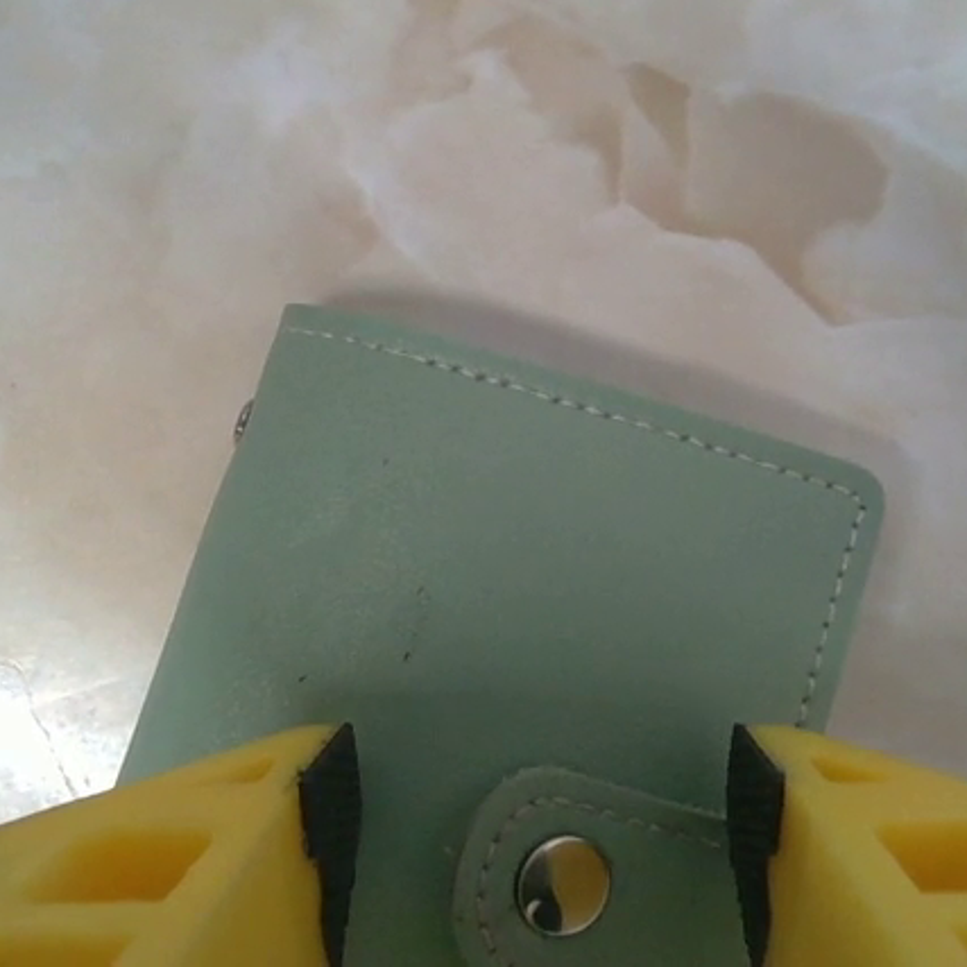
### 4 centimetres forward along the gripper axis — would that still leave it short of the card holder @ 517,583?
no

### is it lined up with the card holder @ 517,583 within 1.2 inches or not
yes

